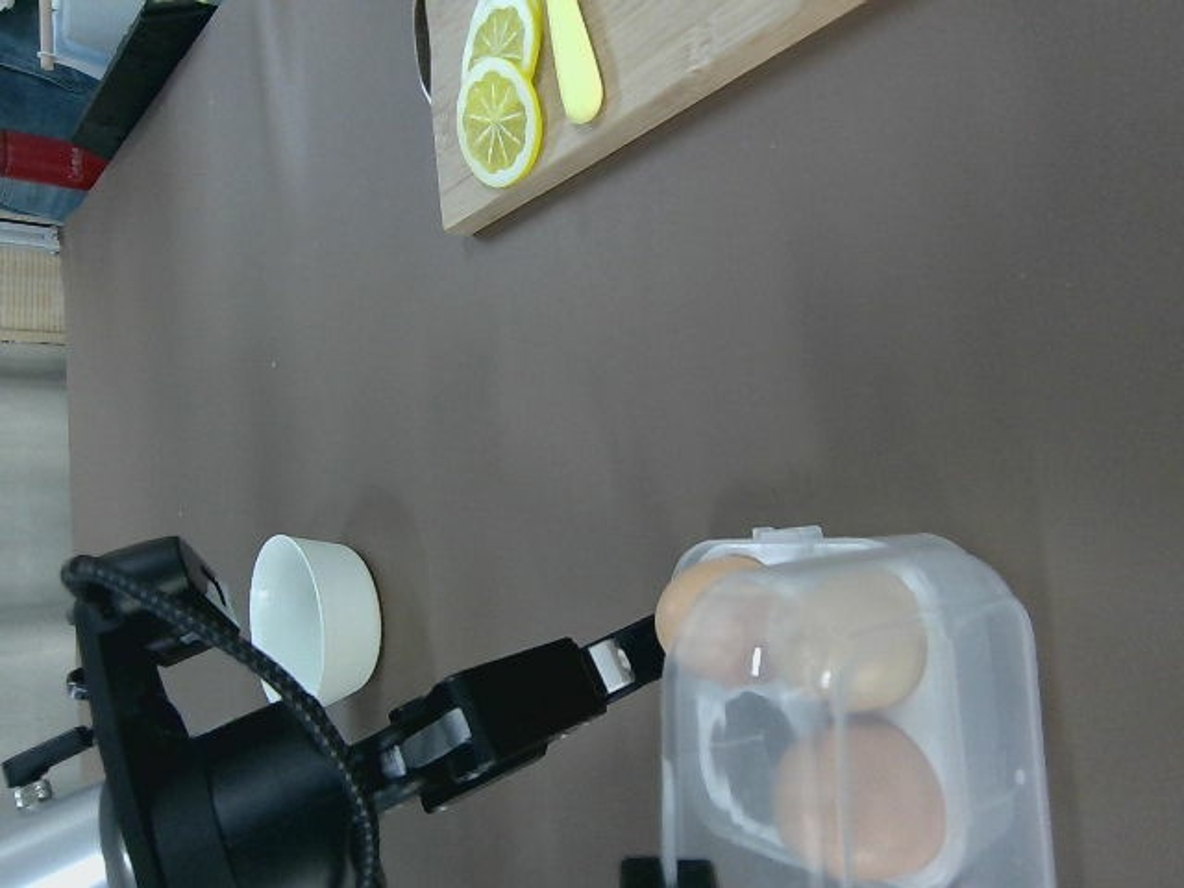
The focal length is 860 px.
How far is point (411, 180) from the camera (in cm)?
51.4
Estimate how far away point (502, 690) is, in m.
0.260
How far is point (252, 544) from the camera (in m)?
0.716
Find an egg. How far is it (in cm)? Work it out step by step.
Pixel: (864, 785)
Opposite edges: (774, 800), (944, 800)
Apparent span = 944 - 774 = 170 px
True span: about 4.4 cm
Distance from the camera = focal length * true span / apparent span = 860 * 4.4 / 170 = 22.3 cm
